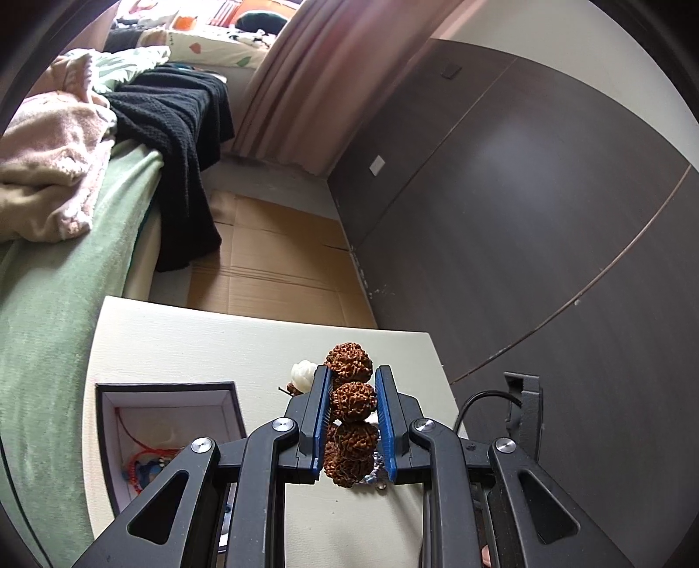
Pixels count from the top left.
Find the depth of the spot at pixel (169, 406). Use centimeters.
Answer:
16.6 cm
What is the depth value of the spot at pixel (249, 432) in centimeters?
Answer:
20.1 cm
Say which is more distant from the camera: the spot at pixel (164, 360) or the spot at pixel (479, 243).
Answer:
The spot at pixel (479, 243)
